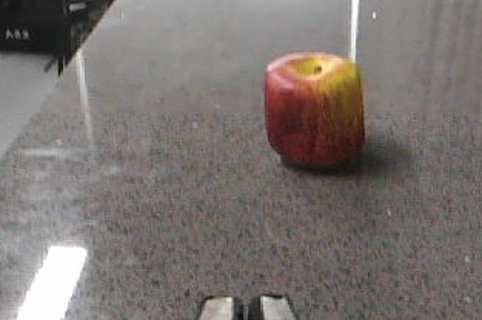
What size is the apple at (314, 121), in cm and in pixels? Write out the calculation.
Physical size: about 7.6 cm
Edges: (314, 53), (314, 168)
Apparent size = 168 - 53 = 115 px
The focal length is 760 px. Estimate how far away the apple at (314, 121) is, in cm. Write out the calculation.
Depth = focal length * physical size / apparent size = 760 * 7.6 / 115 = 50.2 cm
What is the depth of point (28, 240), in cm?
41.4
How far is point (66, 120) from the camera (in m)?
0.559
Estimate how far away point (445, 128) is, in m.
0.528
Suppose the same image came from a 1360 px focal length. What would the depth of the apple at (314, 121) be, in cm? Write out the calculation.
Depth = focal length * physical size / apparent size = 1360 * 7.6 / 115 = 89.9 cm
